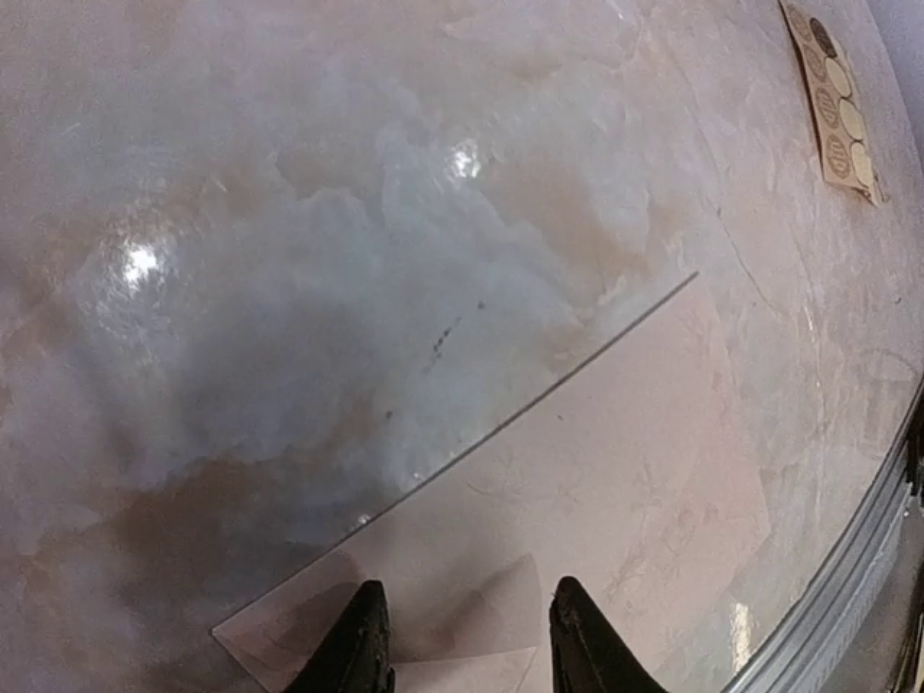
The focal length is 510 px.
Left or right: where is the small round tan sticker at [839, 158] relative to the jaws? Right.
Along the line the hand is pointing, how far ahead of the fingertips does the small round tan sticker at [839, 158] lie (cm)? Roughly 16.6 centimeters.
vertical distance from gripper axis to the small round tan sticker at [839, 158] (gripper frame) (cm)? Up: 8.6 centimeters.
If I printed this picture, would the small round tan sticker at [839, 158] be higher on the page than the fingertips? Yes.
